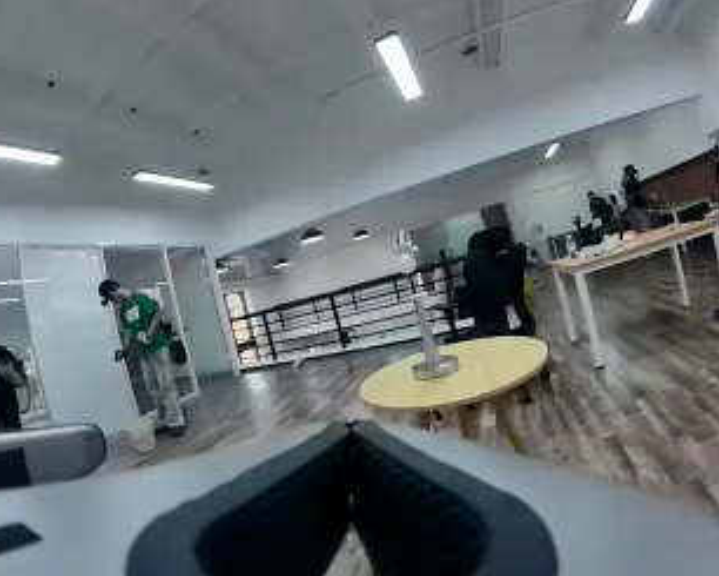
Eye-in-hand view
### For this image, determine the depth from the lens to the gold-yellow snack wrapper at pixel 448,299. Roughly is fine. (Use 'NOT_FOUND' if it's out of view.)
NOT_FOUND

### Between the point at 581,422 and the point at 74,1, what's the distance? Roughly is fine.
About 4.7 metres.

